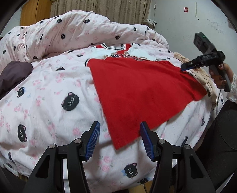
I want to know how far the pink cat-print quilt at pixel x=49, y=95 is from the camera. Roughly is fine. 5 inches
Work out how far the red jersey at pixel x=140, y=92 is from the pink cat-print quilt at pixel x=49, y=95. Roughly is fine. 6 inches
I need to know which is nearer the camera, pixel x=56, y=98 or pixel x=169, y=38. Pixel x=56, y=98
